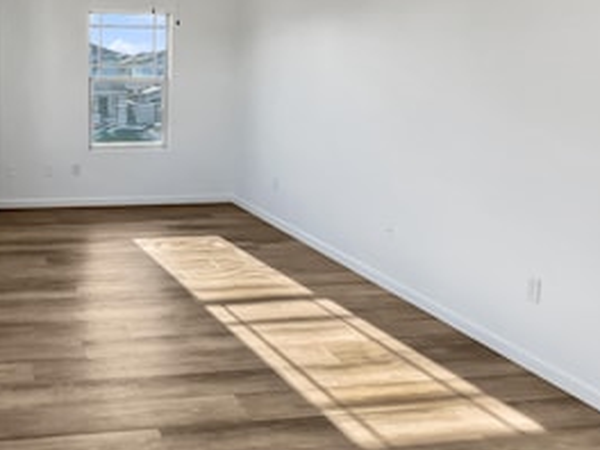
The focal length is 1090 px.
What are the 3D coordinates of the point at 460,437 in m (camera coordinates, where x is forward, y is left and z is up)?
(4.18, -0.62, -0.83)

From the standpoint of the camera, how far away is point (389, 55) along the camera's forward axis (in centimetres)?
689

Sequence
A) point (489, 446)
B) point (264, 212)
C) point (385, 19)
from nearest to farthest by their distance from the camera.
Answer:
1. point (489, 446)
2. point (385, 19)
3. point (264, 212)

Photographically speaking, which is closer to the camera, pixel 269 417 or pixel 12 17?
pixel 269 417

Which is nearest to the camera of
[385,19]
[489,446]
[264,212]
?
[489,446]

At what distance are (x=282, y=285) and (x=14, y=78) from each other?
4577mm

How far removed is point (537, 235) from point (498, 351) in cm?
71

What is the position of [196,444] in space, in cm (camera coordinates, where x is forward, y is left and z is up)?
(406, 38, -82)

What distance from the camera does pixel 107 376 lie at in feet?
16.2

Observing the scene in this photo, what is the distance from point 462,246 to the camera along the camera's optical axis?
5880 millimetres

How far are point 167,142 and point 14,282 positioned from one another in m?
4.14

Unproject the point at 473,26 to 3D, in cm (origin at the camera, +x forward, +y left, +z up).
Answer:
(571, -91, 103)

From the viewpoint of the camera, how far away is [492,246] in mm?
5513

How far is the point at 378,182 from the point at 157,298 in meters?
1.62

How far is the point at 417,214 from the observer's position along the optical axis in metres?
6.49

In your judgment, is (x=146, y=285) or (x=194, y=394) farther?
(x=146, y=285)

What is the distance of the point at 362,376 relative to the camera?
16.5ft

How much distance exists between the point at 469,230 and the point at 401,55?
142 cm

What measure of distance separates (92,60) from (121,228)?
2084mm

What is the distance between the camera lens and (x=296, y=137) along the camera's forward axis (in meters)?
9.01

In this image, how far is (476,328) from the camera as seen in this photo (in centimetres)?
571

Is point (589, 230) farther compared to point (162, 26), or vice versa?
point (162, 26)

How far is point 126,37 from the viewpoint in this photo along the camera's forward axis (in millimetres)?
10833
